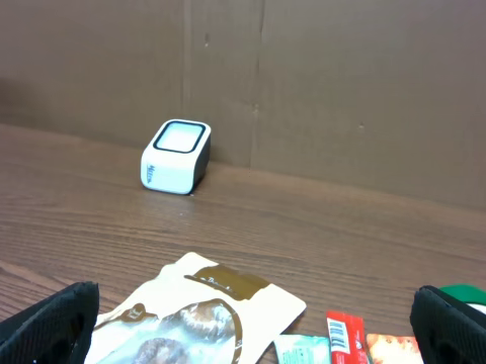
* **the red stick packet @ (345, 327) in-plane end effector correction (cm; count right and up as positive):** 7.5, -15.7
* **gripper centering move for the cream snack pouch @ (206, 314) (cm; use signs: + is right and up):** -4.4, -15.3
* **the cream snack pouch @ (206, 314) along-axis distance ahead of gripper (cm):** 13.8
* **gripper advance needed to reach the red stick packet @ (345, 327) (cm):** 12.9
